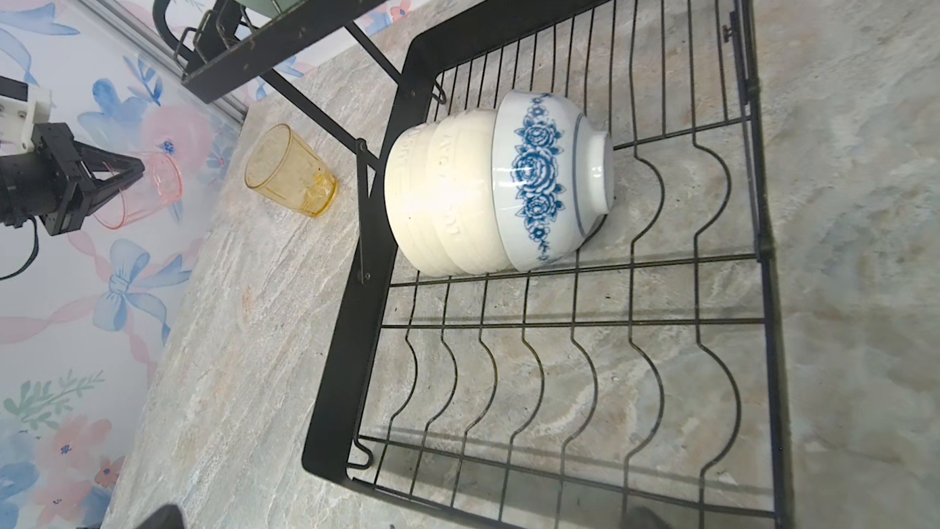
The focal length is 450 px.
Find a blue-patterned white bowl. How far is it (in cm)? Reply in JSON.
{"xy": [552, 157], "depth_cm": 26.4}
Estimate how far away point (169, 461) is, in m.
0.59
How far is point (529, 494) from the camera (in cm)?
30.2
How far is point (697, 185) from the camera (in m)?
0.31
